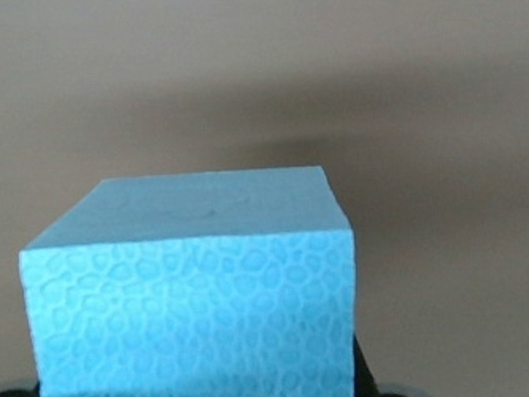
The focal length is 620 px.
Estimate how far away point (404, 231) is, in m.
0.340
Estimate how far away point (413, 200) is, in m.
0.337
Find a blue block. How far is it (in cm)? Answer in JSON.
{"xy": [189, 297], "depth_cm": 11.3}
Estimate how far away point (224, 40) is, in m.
0.311
